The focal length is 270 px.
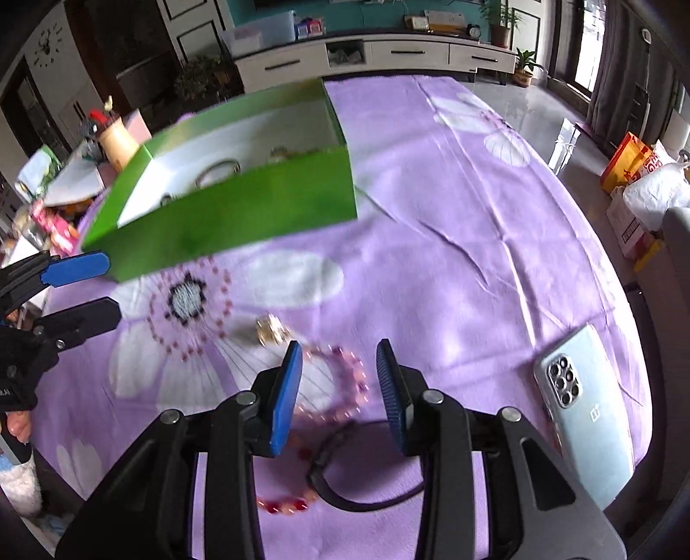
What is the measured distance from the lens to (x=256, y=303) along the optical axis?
19.4cm

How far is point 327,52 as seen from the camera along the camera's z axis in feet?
4.051

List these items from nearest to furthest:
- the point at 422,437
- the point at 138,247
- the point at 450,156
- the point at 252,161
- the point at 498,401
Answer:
the point at 422,437, the point at 498,401, the point at 138,247, the point at 450,156, the point at 252,161

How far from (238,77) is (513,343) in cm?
208.4

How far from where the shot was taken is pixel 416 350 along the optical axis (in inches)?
6.34

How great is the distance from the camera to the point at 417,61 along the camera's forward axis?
1292 millimetres

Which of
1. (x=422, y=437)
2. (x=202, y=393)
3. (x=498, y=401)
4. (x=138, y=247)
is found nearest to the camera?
(x=422, y=437)

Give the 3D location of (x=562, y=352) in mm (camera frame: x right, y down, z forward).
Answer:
(157, 51, 133)

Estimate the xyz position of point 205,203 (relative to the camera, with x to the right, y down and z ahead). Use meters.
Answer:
(-0.101, -0.057, 0.173)

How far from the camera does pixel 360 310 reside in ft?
0.592

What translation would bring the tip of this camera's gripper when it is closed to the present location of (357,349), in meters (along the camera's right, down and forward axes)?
(0.009, 0.008, 0.038)

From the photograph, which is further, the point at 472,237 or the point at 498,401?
the point at 472,237

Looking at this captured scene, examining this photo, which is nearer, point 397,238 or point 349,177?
point 349,177

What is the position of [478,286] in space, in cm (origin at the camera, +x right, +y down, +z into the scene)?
(10.1, 0.4, 17.6)

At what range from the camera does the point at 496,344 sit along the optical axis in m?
0.153

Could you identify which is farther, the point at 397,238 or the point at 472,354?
the point at 397,238

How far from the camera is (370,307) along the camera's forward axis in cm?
18.1

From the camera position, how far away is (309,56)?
124.6 centimetres

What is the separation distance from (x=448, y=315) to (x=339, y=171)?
124mm

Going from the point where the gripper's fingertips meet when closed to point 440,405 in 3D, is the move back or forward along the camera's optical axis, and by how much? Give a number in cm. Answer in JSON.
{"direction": "back", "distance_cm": 5.8}

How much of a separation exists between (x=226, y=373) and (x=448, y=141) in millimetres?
333

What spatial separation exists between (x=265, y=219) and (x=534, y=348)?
224 mm

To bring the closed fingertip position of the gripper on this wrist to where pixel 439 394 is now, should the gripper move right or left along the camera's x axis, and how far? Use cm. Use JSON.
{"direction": "right", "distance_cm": 3.1}

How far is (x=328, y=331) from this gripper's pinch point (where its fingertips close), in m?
0.048

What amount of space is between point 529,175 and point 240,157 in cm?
36.0

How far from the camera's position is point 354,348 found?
16.7 centimetres

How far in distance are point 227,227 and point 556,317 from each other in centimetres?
27.2
